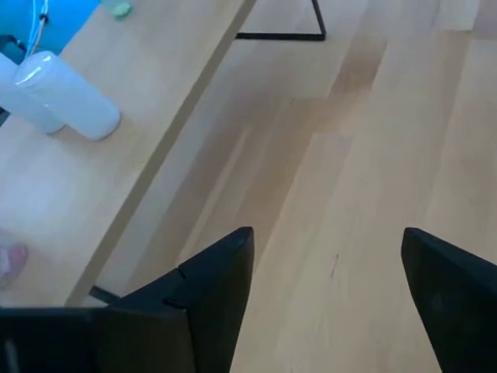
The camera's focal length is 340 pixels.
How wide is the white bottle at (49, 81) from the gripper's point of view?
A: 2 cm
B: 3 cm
B: 3 cm
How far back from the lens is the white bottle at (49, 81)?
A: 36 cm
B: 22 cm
B: 22 cm
